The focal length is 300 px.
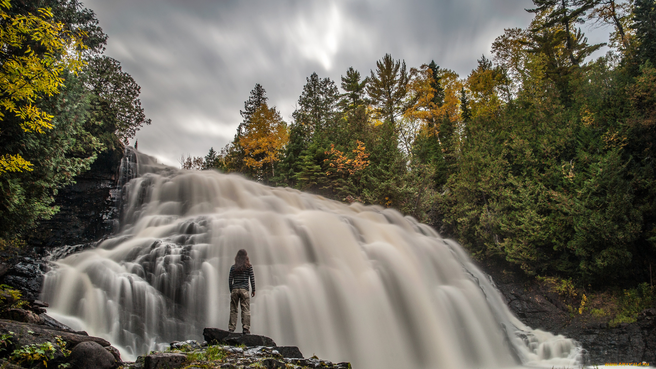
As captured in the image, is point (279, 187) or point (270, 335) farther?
point (279, 187)

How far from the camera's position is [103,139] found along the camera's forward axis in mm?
17312

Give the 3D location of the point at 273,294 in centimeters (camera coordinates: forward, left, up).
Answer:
(880, 163, -325)

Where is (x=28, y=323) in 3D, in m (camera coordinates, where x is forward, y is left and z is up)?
(5.06, 5.09, -2.36)

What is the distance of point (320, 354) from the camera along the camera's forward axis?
7965 mm

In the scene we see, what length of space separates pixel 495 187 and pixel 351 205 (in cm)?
844

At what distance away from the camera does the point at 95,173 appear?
55.4 ft

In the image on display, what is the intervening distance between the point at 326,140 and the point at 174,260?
17.4 meters

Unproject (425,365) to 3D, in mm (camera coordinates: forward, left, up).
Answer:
(8570, -2804, -5229)

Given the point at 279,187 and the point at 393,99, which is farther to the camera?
the point at 393,99

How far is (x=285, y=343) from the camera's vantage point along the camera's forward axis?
7.96 meters

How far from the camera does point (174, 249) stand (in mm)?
9289

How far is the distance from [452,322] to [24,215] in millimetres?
14242

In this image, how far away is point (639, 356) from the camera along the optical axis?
10.5 meters

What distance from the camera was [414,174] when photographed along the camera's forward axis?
19.7 meters

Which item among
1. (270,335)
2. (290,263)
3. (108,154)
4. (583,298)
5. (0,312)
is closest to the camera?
(0,312)

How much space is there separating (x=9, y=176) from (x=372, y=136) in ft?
66.8

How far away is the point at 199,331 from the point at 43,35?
7971 mm

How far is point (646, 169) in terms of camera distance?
42.2 feet

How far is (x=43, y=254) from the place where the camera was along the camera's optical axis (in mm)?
11539

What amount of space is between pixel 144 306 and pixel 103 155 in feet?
44.7

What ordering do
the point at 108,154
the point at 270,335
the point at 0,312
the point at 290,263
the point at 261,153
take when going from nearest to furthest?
1. the point at 0,312
2. the point at 270,335
3. the point at 290,263
4. the point at 108,154
5. the point at 261,153

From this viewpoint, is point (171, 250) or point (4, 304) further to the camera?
point (171, 250)
